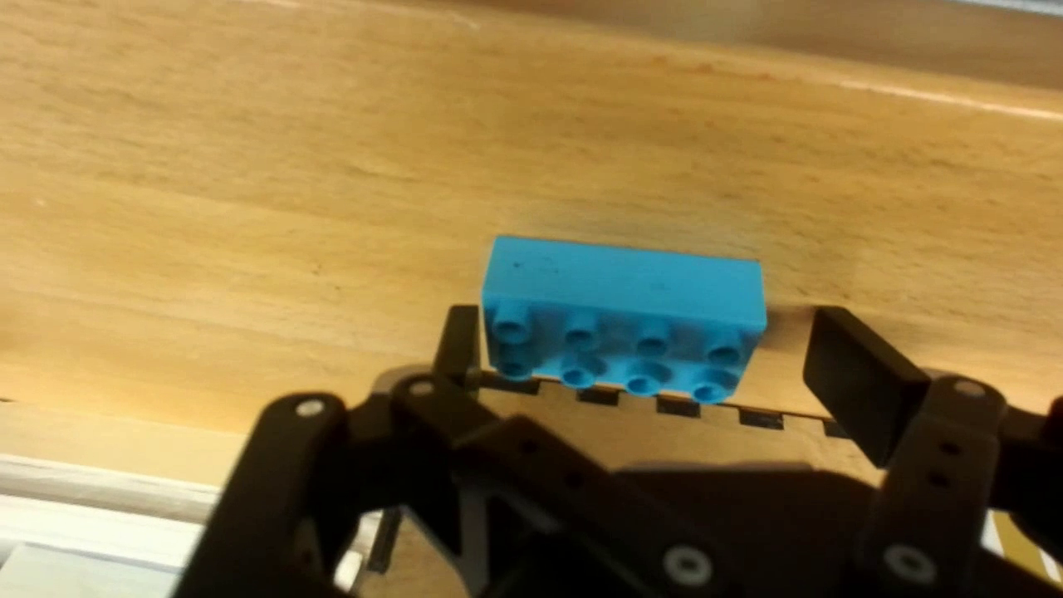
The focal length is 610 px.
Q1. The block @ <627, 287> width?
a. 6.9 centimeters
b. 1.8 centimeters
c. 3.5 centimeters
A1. c.

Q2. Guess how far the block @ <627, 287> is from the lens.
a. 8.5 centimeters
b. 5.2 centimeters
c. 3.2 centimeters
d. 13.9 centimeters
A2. d.

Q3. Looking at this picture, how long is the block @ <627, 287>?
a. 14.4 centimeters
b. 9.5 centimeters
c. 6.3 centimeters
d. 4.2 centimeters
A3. c.

